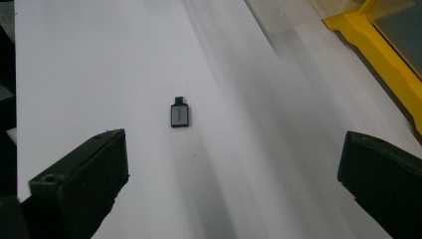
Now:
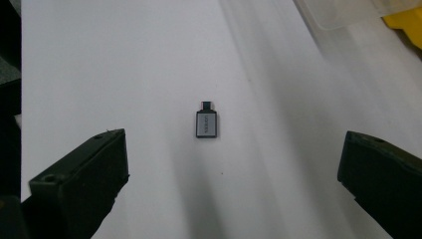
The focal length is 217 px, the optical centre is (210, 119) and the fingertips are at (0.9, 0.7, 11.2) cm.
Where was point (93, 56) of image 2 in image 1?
[80, 63]
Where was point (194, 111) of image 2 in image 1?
[168, 105]
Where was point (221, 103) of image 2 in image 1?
[192, 97]
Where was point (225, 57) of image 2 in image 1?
[194, 59]
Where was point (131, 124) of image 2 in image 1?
[116, 121]
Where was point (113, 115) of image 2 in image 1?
[100, 114]
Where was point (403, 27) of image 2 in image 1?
[339, 28]
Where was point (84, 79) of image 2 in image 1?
[72, 84]
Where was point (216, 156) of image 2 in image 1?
[189, 143]
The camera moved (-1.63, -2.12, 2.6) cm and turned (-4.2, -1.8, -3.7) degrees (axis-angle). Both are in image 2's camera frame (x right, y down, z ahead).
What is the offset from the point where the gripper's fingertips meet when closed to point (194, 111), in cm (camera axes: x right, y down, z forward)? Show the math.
Same point in image 1: (168, 105)
Lens distortion: small
Corrected for the turn = (168, 105) rotated by (4.2, 1.8, 3.7) degrees = (176, 87)
Parallax in y = 87 - 111 = -24 px
Pixels from centre = 87 - 119 = -32 px
Depth = (focal length * move down - pixels from centre * move ahead) / parallax = (217 * (-2.12) - (-32) * 2.6) / (-24) = (-460.04 - (-83.2)) / (-24) = -376.84 / (-24) = 15.7 cm
Right of the camera = (x - centre x) * depth / focal length = (194 - 210) * 15.7 / 217 = -1.2 cm
Down from the camera = (y - centre y) * depth / focal length = (111 - 119) * 15.7 / 217 = -0.6 cm
From the fingertips = (right, down, depth) - fingertips = (-1.2, -0.6, 15.7) - (0.9, 0.7, 11.2) = (-2.1, -1.3, 4.5) cm
Would closing now pinch that exact spot? no
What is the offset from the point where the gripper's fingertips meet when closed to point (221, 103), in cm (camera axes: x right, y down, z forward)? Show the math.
Same point in image 1: (192, 97)
Lens distortion: small
Corrected for the turn = (192, 97) rotated by (4.2, 1.8, 3.7) degrees = (201, 80)
Parallax in y = 80 - 103 = -23 px
Pixels from centre = 80 - 119 = -39 px
Depth = (focal length * move down - pixels from centre * move ahead) / parallax = (217 * (-2.12) - (-39) * 2.6) / (-23) = (-460.04 - (-101.4)) / (-23) = -358.64 / (-23) = 15.6 cm
Right of the camera = (x - centre x) * depth / focal length = (221 - 210) * 15.6 / 217 = 0.8 cm
Down from the camera = (y - centre y) * depth / focal length = (103 - 119) * 15.6 / 217 = -1.2 cm
From the fingertips = (right, down, depth) - fingertips = (0.8, -1.2, 15.6) - (0.9, 0.7, 11.2) = (-0.1, -1.9, 4.4) cm
Would closing now pinch that exact spot? no
